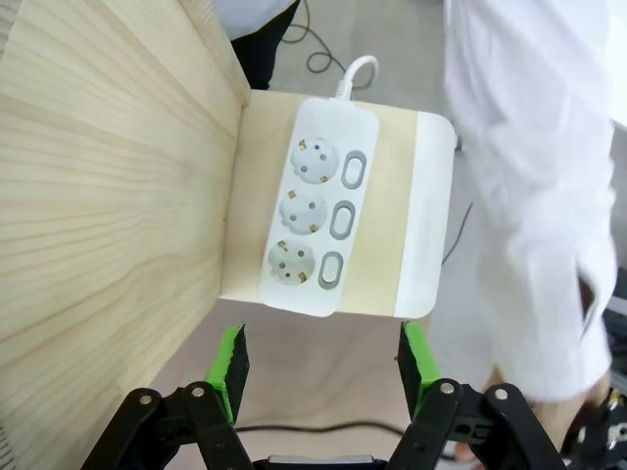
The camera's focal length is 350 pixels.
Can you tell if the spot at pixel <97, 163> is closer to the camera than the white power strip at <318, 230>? yes
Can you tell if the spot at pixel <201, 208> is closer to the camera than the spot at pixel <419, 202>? yes
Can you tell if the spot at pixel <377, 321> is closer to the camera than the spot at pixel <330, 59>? yes
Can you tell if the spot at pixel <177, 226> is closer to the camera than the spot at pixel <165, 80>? no
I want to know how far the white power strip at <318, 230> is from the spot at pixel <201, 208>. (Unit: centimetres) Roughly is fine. 10 cm
